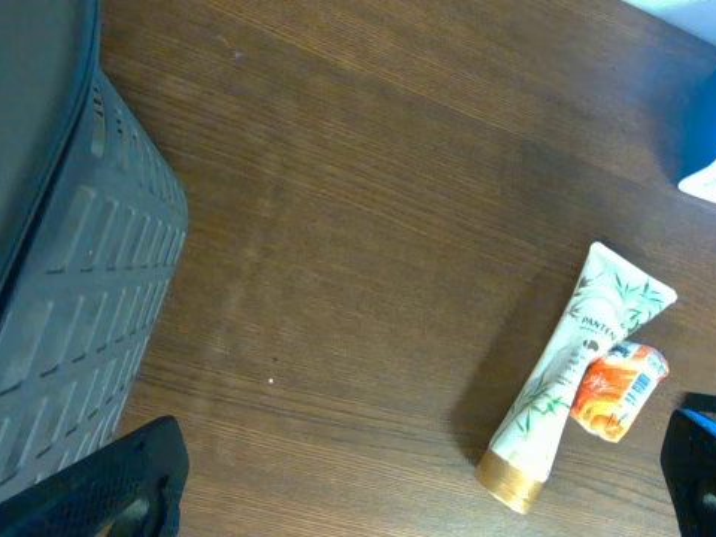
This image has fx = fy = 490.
Q: Where is the grey basket at pixel (60, 340) left-right relative to the gripper fingers, and how far? A rough figure will do.
A: Left 125 mm.
Q: Which way should the end effector shift to line up with the tan cap, left or right?
A: Right.
Q: If the gripper moves 40 mm in the direction it points, is it still short of the grey basket at pixel (60, 340), or not? Yes or no?
A: Yes.
Q: How far away along the pointing direction is the tan cap from the gripper fingertips? A rough figure will do.
A: ~180 mm.
Q: on the wrist cam picture how far up or down is the tan cap from where the fingers aim
A rough figure will do.
A: Down 221 mm.
